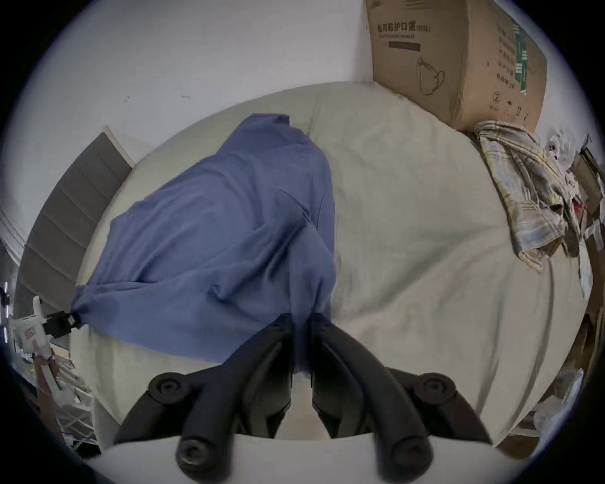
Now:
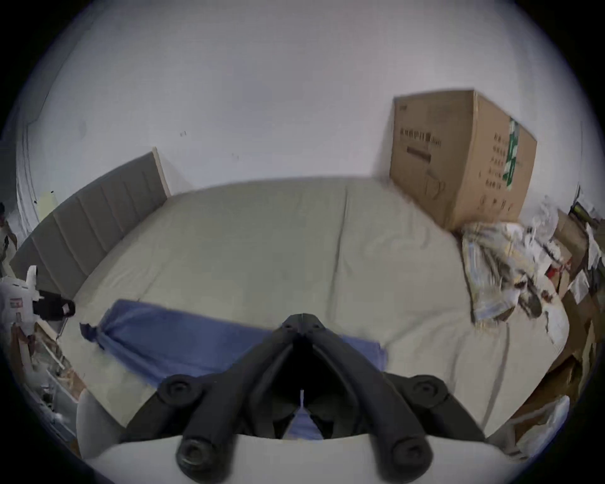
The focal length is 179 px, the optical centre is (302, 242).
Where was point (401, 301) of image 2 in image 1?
[412, 214]
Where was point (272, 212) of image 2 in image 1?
[225, 136]
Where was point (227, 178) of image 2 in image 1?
[184, 123]
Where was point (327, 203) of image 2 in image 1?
[294, 109]
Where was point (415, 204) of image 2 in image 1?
[410, 101]
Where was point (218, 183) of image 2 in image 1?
[177, 131]
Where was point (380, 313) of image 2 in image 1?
[378, 236]
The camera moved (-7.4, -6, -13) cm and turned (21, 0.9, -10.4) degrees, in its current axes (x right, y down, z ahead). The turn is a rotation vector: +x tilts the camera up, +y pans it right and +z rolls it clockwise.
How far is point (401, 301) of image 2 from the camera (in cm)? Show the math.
Match in image 1: (412, 214)
Lens distortion: too large to triangulate
Depth ≈ 31.7 cm
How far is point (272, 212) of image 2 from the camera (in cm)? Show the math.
Match in image 1: (225, 136)
Lens distortion: too large to triangulate
Depth ≈ 64.6 cm
